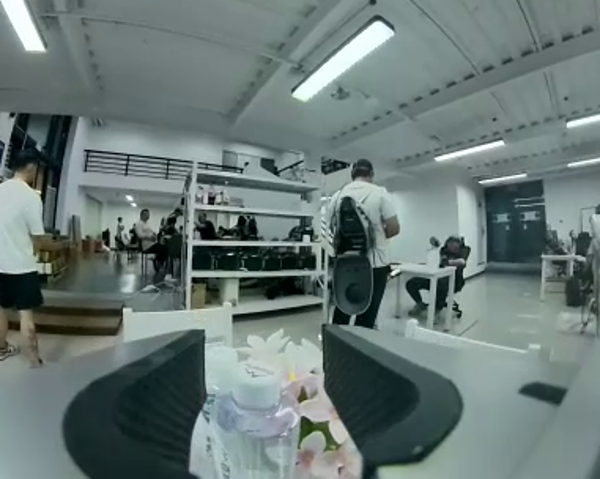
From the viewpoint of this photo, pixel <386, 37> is 1.30 meters away.
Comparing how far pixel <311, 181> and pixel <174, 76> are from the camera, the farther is pixel <311, 181>.
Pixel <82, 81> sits 1.54 meters from the camera.
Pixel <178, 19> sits 1.31 meters from the camera.
